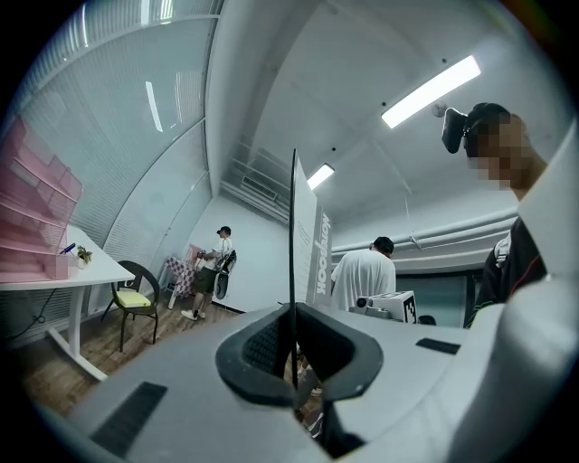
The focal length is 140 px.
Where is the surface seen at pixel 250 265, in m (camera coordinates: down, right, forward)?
(0.754, -0.938, 3.014)

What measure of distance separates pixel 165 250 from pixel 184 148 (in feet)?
5.032

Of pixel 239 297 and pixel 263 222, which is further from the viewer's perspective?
pixel 263 222

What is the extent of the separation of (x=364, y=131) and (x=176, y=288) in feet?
11.882

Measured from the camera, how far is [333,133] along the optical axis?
1.864m

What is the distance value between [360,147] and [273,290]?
11.193 feet

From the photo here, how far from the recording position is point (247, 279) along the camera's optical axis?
113.79 inches

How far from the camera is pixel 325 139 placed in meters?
2.015

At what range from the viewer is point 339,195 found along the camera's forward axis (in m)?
2.917

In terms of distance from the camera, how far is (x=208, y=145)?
1.537 meters

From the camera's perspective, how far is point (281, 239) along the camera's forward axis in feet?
11.966

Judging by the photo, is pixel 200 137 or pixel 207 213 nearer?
pixel 200 137

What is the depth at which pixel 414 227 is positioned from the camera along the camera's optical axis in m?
1.867

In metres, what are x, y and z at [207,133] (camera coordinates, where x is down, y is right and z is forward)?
(-1.268, -1.062, 1.352)

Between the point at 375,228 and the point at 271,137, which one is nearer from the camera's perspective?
the point at 271,137

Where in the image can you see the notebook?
(307, 234)

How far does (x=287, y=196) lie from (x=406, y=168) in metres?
2.658

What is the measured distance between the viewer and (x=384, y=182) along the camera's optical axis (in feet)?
7.202
